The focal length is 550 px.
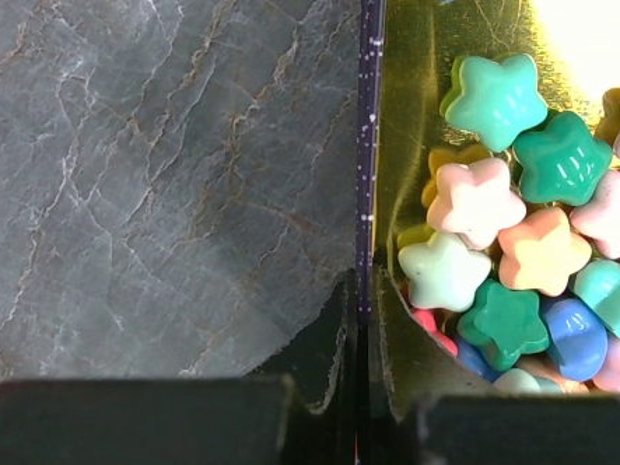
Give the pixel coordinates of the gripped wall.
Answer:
(370, 87)

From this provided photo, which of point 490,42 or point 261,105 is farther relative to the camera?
point 261,105

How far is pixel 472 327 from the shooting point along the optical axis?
5.57 inches

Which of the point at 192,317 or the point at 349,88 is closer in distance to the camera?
the point at 349,88

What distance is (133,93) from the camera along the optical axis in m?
0.160

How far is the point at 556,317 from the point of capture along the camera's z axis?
13.8 cm

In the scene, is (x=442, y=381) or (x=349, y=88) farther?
(x=349, y=88)

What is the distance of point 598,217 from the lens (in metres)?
0.129

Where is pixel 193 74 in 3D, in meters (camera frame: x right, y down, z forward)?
(-0.032, -0.044, 0.157)

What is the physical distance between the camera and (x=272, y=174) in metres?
0.162

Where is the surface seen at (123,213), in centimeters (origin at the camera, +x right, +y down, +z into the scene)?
(-5.5, -0.6, 16.9)

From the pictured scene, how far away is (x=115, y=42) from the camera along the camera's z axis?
0.158 metres

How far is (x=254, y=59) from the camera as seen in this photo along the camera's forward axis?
0.507 feet

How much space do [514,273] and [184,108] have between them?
0.334 ft

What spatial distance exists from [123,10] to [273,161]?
5.8cm

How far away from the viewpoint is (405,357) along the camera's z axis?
0.088 m

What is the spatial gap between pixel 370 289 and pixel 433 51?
0.205 ft

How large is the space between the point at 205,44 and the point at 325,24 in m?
0.034
